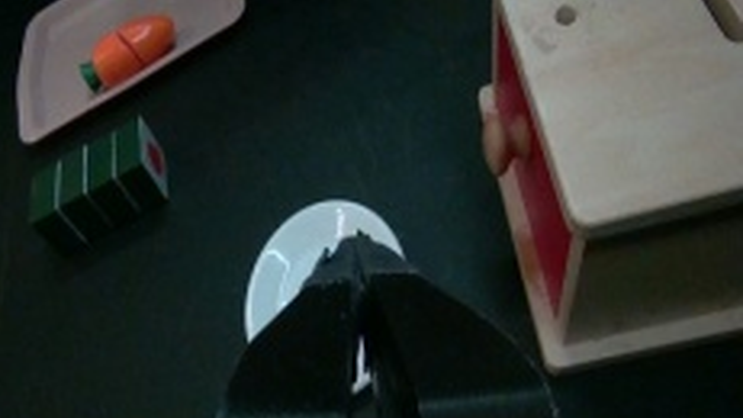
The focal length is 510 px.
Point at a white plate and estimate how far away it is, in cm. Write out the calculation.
Location: (281, 268)
Edges: (250, 290), (377, 215)
Size in the image = sqrt((377 - 250)**2 + (290 - 215)**2) = 147 px
True size ~ 8.7 cm
Distance from the camera = focal length * true size / size in the image = 510 * 8.7 / 147 = 30.2 cm
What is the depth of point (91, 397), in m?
0.323
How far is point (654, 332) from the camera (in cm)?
24.7
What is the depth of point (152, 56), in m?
0.434
